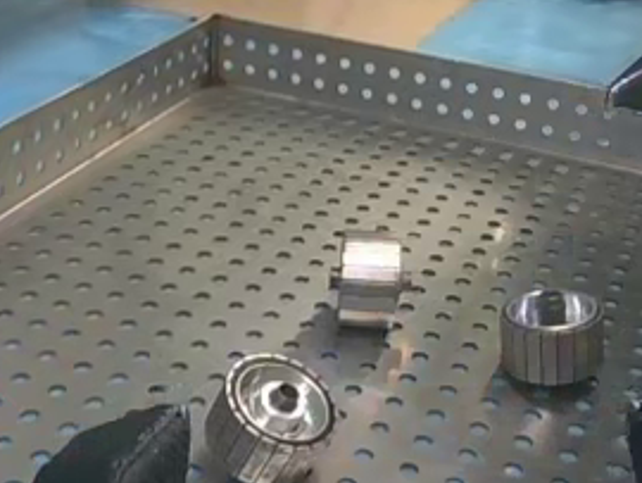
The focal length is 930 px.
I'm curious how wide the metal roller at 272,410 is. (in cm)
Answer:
The metal roller at 272,410: about 3.3 cm.
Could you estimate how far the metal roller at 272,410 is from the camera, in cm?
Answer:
Roughly 27.1 cm from the viewpoint.
